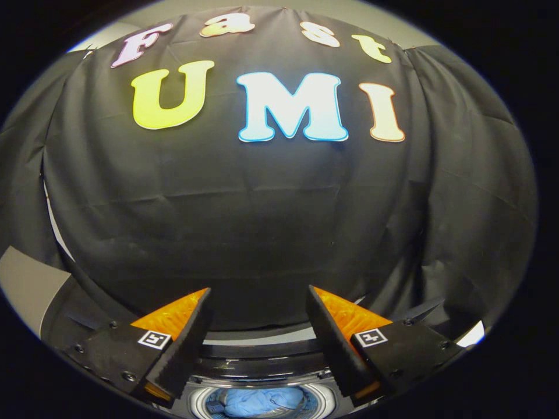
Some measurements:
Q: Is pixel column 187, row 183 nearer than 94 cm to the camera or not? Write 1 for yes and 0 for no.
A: 1
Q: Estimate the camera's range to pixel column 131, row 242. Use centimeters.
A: 56.5
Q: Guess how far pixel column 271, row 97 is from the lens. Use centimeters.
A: 51.5
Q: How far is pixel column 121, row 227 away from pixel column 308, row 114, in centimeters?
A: 81.5
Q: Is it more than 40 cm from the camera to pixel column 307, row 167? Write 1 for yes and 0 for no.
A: 1
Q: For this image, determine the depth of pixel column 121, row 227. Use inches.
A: 21.3
